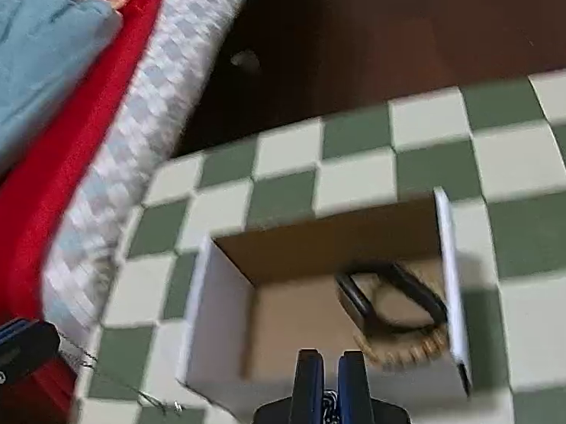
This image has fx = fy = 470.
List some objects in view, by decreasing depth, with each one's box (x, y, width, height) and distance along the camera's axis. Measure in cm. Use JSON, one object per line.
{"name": "cardboard box", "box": [177, 190, 294, 231], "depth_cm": 39.4}
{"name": "black headband", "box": [336, 262, 111, 77], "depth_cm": 31.2}

